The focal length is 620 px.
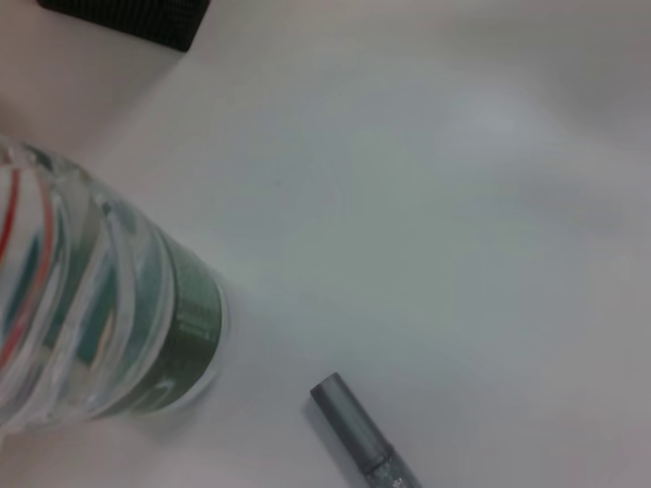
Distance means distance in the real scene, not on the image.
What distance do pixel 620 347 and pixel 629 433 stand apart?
0.029 meters

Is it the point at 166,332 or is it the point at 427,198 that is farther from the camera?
the point at 427,198

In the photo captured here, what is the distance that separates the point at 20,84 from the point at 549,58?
0.215 m

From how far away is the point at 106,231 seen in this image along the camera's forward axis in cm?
12.4

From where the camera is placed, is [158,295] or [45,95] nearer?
[158,295]

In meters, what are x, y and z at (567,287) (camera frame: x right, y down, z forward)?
(0.090, 0.015, 0.226)

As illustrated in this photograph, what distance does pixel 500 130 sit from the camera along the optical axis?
0.241 meters

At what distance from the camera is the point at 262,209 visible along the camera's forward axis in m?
0.240

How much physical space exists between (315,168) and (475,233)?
66 millimetres

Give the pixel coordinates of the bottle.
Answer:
(103, 325)

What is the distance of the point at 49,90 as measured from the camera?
0.258 meters

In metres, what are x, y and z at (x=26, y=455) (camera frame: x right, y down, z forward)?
(-0.105, 0.076, 0.226)

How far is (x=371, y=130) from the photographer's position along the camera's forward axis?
0.245 meters

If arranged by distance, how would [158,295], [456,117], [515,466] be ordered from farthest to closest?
[456,117] → [515,466] → [158,295]

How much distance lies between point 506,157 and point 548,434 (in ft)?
0.335

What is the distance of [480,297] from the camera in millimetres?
227

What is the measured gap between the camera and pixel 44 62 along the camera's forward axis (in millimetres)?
261

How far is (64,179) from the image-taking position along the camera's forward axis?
0.120 meters

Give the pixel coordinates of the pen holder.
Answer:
(133, 15)
